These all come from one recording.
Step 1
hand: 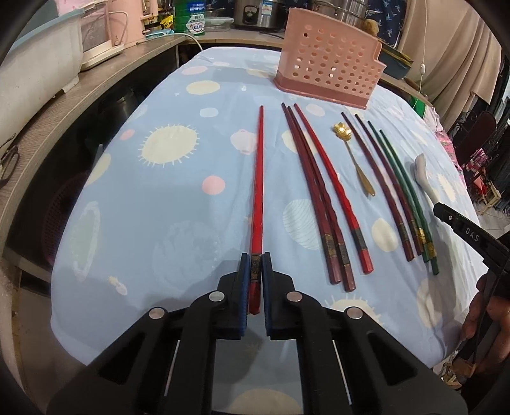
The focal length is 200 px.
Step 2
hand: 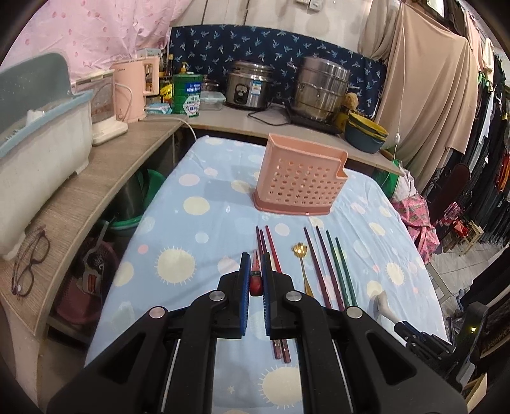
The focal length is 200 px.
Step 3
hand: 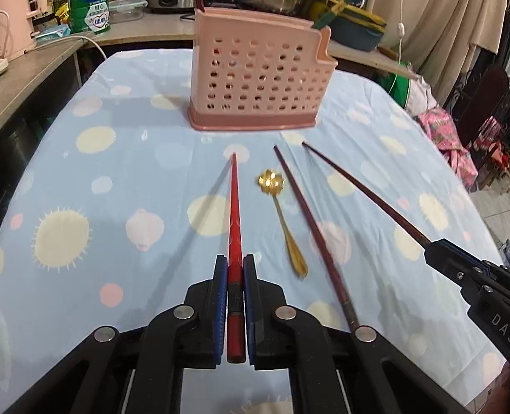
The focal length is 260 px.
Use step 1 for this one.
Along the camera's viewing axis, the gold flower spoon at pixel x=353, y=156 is 21.3 cm out.
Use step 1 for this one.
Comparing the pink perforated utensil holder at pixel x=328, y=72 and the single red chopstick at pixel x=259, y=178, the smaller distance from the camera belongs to the single red chopstick.
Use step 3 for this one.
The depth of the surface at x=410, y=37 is 97.6 cm.
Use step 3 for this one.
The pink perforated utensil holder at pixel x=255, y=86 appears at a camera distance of 28.0 cm.
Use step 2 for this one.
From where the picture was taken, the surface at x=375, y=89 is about 94.2 cm away.
